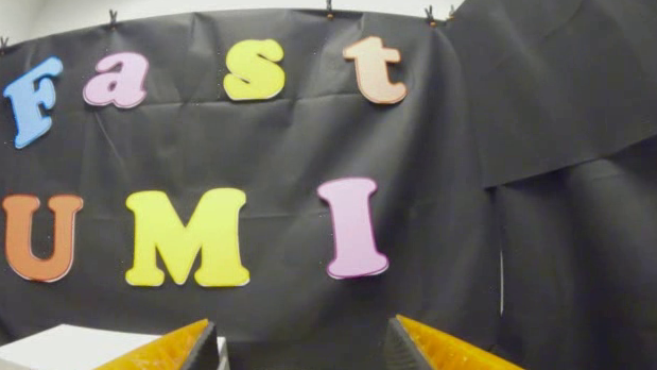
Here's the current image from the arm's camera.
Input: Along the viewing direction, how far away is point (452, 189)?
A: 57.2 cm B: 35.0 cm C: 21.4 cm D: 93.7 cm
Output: D
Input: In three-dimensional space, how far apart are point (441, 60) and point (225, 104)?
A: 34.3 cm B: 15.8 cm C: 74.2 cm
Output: C
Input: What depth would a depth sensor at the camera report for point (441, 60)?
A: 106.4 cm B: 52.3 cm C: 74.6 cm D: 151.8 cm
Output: A
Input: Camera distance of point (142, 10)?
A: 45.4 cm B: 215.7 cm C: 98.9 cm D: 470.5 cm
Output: C
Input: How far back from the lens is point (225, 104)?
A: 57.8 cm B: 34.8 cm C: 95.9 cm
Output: C
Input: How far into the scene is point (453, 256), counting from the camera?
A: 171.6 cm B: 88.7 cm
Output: B
